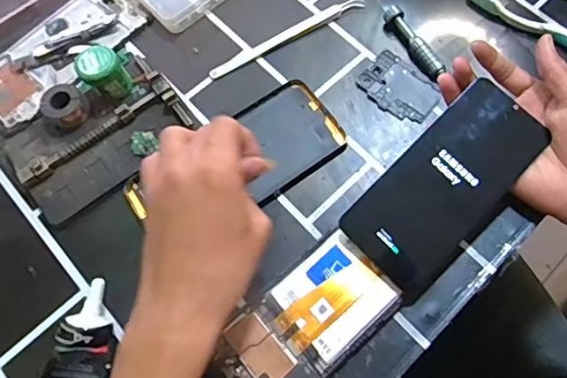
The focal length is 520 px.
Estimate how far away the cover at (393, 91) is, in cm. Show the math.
Edges: (362, 65), (430, 115)
Physical size parallel to the image plane ≈ 7.1 cm
Size in the image = √((430 − 362)² + (115 − 65)²) = 84 px
Depth = focal length × physical size / size in the image = 520 × 7.1 / 84 = 44.0 cm
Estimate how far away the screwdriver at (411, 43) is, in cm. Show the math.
Edges: (384, 6), (439, 76)
Physical size parallel to the image plane ≈ 7.6 cm
Size in the image = √((439 − 384)² + (76 − 6)²) = 89 px
Depth = focal length × physical size / size in the image = 520 × 7.6 / 89 = 44.4 cm
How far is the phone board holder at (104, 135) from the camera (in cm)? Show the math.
Edges: (30, 200), (169, 81)
Physical size parallel to the image plane ≈ 14.4 cm
Size in the image = √((169 − 30)² + (200 − 81)²) = 183 px
Depth = focal length × physical size / size in the image = 520 × 14.4 / 183 = 40.9 cm
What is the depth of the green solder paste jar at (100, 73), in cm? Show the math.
Edges: (83, 50), (128, 95)
Physical size parallel to the image plane ≈ 5.0 cm
Size in the image = √((128 − 83)² + (95 − 50)²) = 64 px
Depth = focal length × physical size / size in the image = 520 × 5.0 / 64 = 40.6 cm
